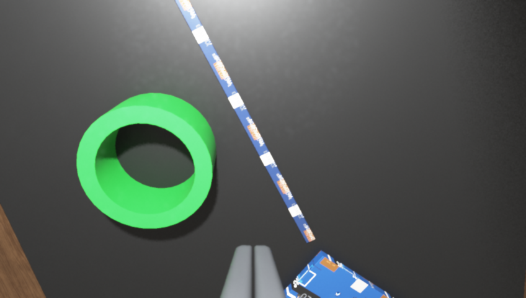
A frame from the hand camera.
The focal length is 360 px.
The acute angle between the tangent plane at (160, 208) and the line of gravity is 0 deg.
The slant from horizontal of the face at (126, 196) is 90 deg.
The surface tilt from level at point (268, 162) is 0 deg.
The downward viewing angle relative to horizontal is 70 deg.
